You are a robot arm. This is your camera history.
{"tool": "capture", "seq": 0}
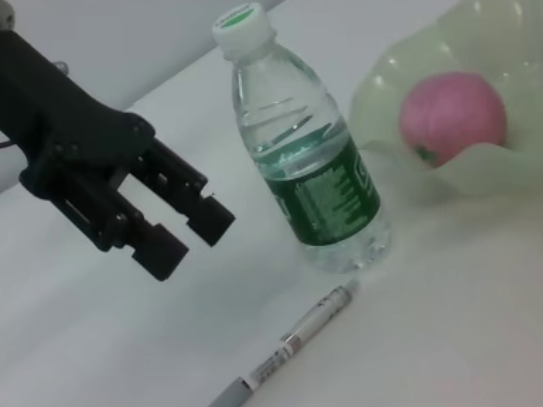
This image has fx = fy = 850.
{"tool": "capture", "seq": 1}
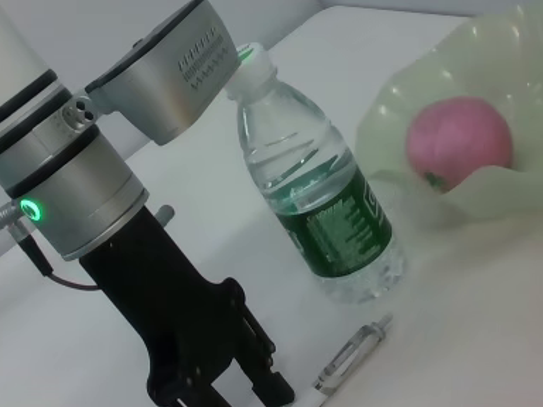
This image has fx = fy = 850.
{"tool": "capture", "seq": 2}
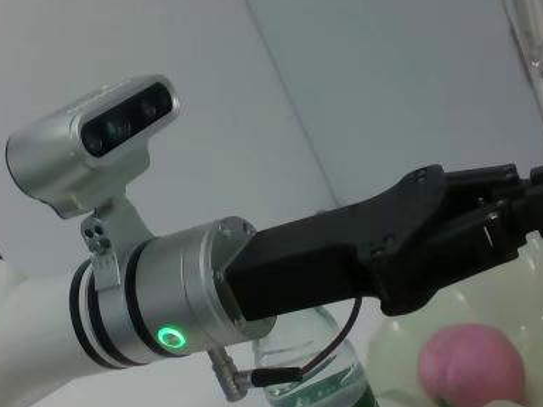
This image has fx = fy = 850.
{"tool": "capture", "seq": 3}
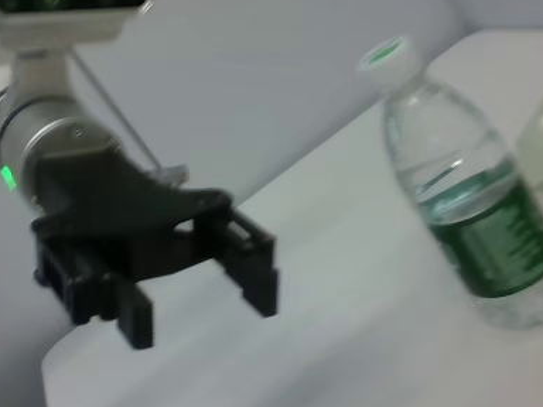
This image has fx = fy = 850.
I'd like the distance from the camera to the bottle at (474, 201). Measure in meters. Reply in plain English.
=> Seen from the camera, the bottle at (474, 201) lies at a depth of 0.463 m.
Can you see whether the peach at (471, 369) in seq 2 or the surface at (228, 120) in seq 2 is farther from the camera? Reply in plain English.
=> Between the surface at (228, 120) in seq 2 and the peach at (471, 369) in seq 2, the one that lies farther from the camera is the surface at (228, 120) in seq 2.
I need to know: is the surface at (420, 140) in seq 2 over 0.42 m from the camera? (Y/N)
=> Y
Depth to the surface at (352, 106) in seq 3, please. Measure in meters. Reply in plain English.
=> The surface at (352, 106) in seq 3 has a depth from the camera of 0.973 m.
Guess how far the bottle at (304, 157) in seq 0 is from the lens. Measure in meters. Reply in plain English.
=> Measured from the camera, the bottle at (304, 157) in seq 0 is 0.503 m away.
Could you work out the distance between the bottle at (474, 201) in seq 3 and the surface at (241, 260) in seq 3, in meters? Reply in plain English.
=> Measured in 3D, the distance from the bottle at (474, 201) in seq 3 to the surface at (241, 260) in seq 3 is 0.132 m.
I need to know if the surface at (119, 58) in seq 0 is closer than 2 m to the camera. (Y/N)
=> Y
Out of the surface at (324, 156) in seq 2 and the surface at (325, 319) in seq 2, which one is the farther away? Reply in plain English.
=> Of the surface at (324, 156) in seq 2 and the surface at (325, 319) in seq 2, the camera is farther from the surface at (324, 156) in seq 2.
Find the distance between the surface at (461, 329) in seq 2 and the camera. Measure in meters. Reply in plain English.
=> The image puts the surface at (461, 329) in seq 2 at a depth of 0.580 m.
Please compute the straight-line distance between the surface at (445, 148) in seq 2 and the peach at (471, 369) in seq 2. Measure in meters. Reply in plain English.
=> The surface at (445, 148) in seq 2 and the peach at (471, 369) in seq 2 are 0.292 m apart.
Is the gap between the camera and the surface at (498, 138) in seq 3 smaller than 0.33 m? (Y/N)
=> N
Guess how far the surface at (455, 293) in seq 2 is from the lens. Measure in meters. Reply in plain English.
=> The surface at (455, 293) in seq 2 lies at roughly 0.667 m from the camera.
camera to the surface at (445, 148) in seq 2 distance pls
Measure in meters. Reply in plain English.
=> The surface at (445, 148) in seq 2 sits 0.801 m from the camera.
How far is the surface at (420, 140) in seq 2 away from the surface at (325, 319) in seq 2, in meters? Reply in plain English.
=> The surface at (325, 319) in seq 2 lies at a distance from the surface at (420, 140) in seq 2 of about 0.363 m.
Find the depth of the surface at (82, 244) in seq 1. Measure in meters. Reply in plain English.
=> The distance from the camera to the surface at (82, 244) in seq 1 is 0.424 m.
